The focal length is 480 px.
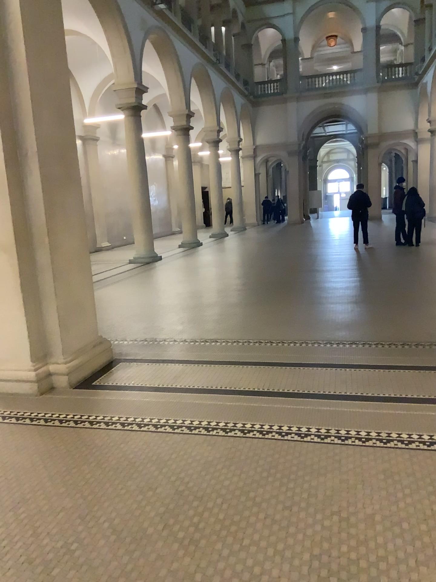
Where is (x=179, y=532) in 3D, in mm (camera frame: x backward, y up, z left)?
(-2275, -1167, 178)

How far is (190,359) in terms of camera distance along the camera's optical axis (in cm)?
475

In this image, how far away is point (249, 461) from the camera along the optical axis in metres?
2.85

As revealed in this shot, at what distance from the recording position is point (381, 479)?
2572mm

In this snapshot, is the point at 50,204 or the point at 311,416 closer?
the point at 311,416

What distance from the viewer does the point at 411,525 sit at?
2.22m

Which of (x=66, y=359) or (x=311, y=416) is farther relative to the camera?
(x=66, y=359)

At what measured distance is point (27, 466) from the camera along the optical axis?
295 cm

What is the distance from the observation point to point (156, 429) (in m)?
3.34

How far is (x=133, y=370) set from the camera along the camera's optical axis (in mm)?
4559

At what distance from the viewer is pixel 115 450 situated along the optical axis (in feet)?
10.1

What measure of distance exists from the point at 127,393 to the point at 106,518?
5.53ft

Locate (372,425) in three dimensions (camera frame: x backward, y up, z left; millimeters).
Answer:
(-3184, -928, -1027)

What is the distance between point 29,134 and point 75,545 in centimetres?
315

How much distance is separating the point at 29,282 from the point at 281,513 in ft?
9.35

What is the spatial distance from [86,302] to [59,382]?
863 mm

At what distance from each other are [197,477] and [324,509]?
73 cm

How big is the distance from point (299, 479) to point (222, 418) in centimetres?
93

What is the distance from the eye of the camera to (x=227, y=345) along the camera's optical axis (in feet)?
16.4

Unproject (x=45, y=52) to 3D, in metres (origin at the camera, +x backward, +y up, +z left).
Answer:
(-4.03, 1.94, 1.44)
